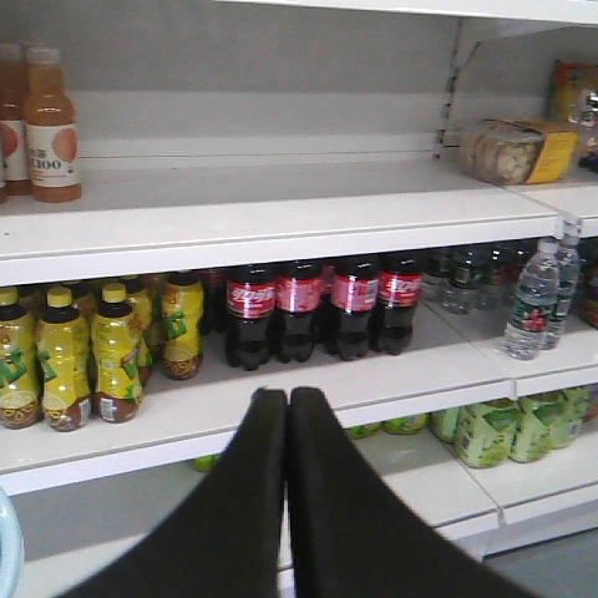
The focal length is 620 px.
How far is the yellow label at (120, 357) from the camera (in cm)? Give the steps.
Physical span ≈ 5.4 cm
Endpoints: (95, 359), (136, 357)
Apparent span = √((136 - 95)² + (359 - 357)²) = 41 px
Distance from the camera = focal length · physical span / apparent span = 620 · 5.4 / 41 = 81.7 cm
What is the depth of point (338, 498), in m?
0.078
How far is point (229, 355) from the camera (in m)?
1.021
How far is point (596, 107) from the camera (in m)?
1.218
